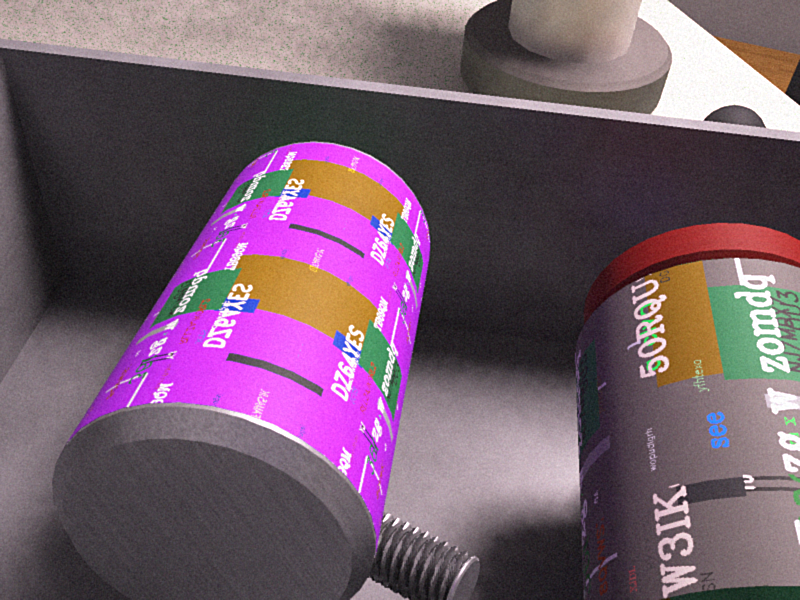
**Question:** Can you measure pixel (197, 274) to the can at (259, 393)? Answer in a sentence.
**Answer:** The real-world distance between pixel (197, 274) and the can at (259, 393) is approximately 1.8 inches.

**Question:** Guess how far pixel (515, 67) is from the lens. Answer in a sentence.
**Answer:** The image puts pixel (515, 67) at a depth of 19.9 inches.

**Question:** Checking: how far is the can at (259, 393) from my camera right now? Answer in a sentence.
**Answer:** The distance between the lens and the can at (259, 393) is 5.9 inches.

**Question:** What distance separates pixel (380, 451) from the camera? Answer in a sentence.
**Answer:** The estimated depth of pixel (380, 451) from the camera is 6.6 inches.

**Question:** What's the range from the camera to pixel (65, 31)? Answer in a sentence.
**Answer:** In this image, the depth of pixel (65, 31) is roughly 22.6 inches.

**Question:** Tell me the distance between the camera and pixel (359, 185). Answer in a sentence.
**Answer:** The estimated depth of pixel (359, 185) from the camera is 8.7 inches.

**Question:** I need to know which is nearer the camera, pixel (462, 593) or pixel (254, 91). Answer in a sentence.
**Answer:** From the camera's viewpoint, the closer of pixel (462, 593) and pixel (254, 91) is pixel (462, 593).

